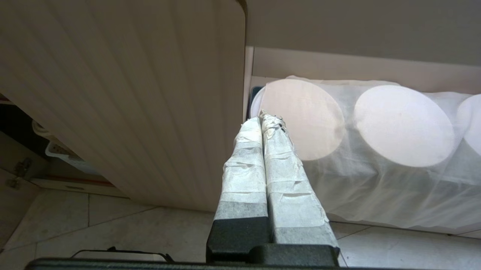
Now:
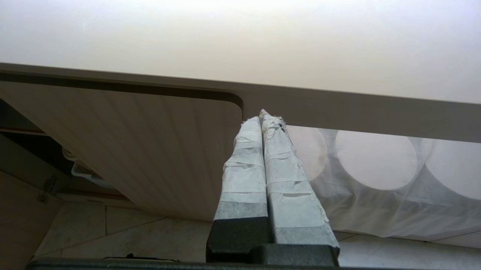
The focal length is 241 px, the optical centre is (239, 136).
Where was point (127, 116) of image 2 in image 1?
[78, 32]
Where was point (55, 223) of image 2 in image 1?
[31, 213]
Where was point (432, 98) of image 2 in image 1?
out of view
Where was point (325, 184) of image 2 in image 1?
[344, 160]
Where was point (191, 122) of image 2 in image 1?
[170, 39]
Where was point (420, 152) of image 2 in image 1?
[456, 124]
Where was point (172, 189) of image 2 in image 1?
[158, 166]
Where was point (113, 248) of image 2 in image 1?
[96, 241]
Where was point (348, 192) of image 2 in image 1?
[372, 171]
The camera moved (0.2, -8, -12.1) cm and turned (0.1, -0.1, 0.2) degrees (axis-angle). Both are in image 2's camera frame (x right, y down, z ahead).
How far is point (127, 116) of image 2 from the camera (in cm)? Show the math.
Same point in image 1: (78, 32)
Lens distortion: small
With the camera's turn undone = (78, 32) rotated by (-0.1, 0.1, -0.2) degrees = (78, 33)
Shift in y = 33 - 116 = -83 px
Pixels from centre = 33 - 136 = -103 px
Depth = (focal length × move down - pixels from centre × move ahead) / shift = (241 × (-8) - (-103) × (-12.1)) / (-83) = (-1928 - 1246.3) / (-83) = -3174.3 / (-83) = 38.2 cm
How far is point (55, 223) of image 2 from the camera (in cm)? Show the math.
Same point in image 1: (31, 213)
Lens distortion: small
With the camera's turn undone = (31, 213) rotated by (-0.1, 0.1, -0.2) degrees = (32, 214)
Shift in x = 32 - 55 = -23 px
Pixels from centre = 32 - 239 = -207 px
Depth = (focal length × move right - pixels from centre × move ahead) / shift = (241 × 0.2 - (-207) × (-12.1)) / (-23) = (48.2 - 2504.7) / (-23) = -2456.5 / (-23) = 106.8 cm
